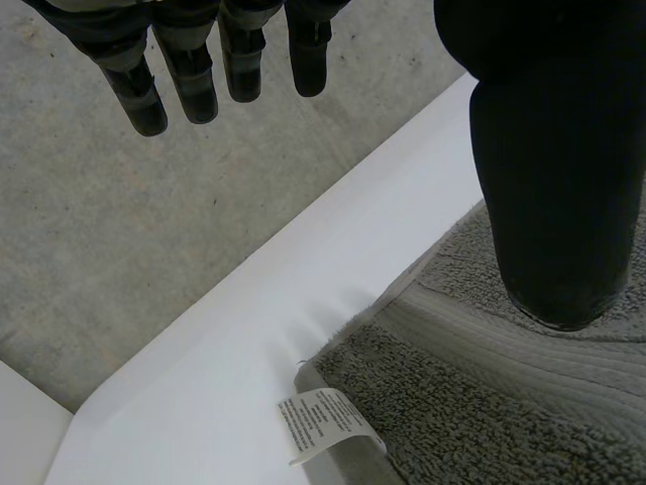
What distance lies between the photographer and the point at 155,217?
1.903 ft

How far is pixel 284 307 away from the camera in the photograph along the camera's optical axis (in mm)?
388

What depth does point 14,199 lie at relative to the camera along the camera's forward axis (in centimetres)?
51.5

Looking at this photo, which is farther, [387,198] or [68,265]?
[68,265]

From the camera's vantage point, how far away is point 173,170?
57.8 centimetres

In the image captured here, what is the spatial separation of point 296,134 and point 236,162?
10.5 centimetres

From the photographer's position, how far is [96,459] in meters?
0.387

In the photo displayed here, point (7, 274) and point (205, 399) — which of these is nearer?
point (205, 399)

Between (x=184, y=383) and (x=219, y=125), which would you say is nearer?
(x=184, y=383)

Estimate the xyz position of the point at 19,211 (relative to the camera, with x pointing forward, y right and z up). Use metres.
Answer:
(0.519, -0.403, 0.045)

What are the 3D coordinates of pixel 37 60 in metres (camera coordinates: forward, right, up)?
(0.502, -0.366, 0.237)

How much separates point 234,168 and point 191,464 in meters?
0.433

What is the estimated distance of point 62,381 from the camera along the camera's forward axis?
57.0 cm

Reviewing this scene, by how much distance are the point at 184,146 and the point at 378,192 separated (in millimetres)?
299

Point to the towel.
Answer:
(485, 404)

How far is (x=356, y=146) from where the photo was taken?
674 millimetres

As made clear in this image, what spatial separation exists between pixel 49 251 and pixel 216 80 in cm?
33.4

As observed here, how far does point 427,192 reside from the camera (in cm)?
38.9
